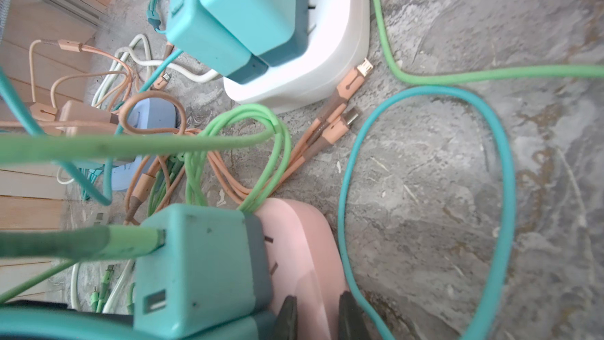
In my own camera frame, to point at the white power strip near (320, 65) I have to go up.
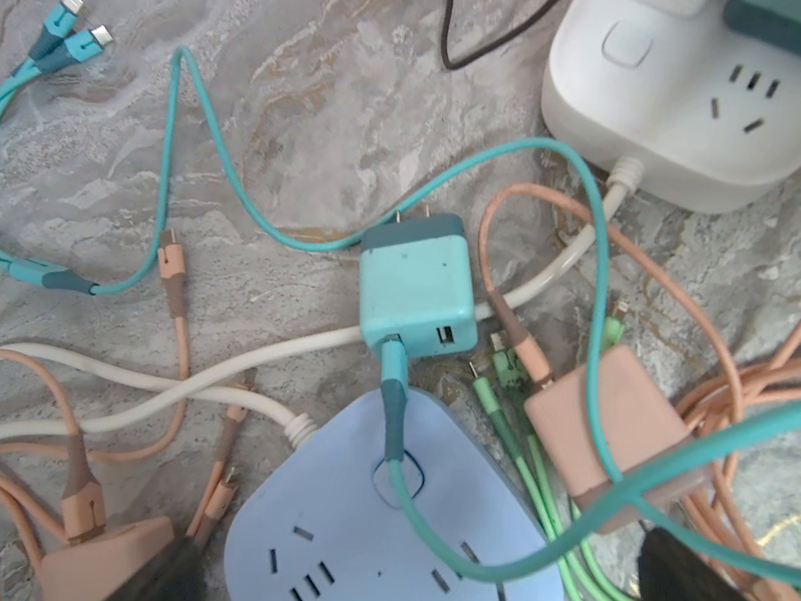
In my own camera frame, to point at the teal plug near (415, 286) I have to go up.
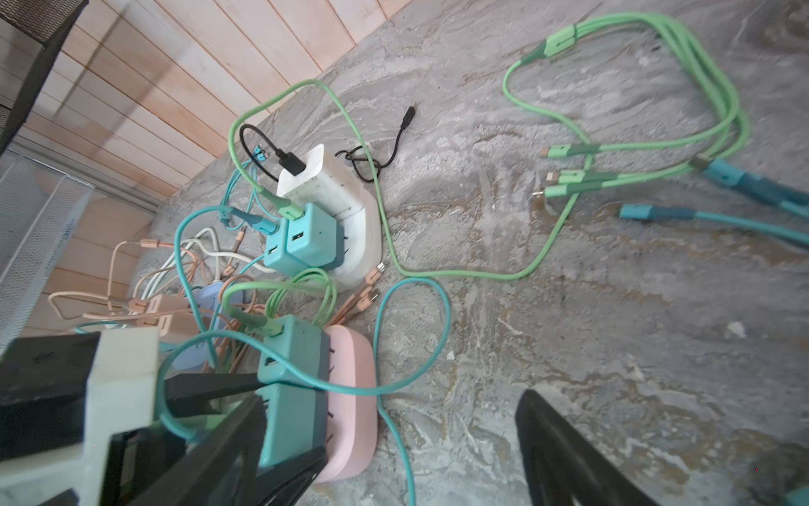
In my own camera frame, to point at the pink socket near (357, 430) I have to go down.
